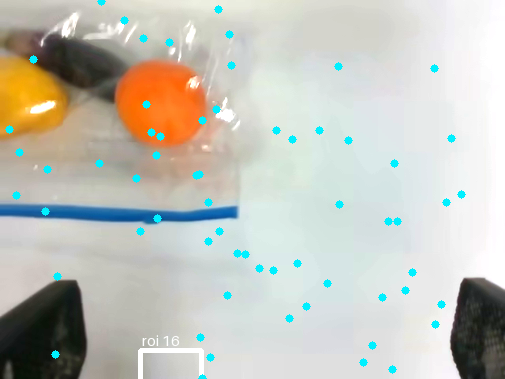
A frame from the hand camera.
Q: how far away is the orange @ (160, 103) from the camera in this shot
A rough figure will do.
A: The orange @ (160, 103) sits about 16 in away.
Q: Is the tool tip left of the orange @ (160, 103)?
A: no
